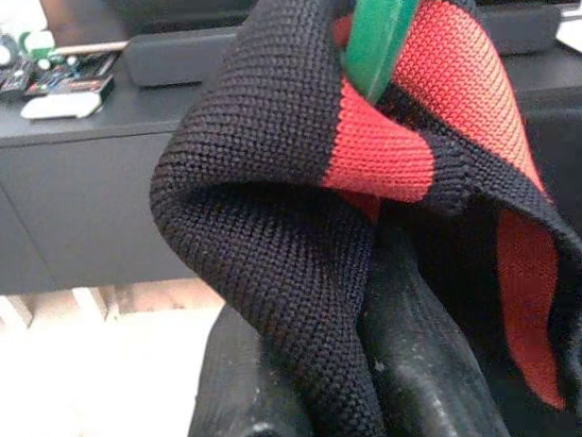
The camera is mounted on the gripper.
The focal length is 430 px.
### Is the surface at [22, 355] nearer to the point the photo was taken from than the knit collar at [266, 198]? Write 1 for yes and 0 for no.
0

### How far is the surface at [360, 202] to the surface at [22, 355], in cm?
110.3 cm

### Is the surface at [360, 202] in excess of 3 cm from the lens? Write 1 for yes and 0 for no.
1

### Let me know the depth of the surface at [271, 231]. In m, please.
0.056 m

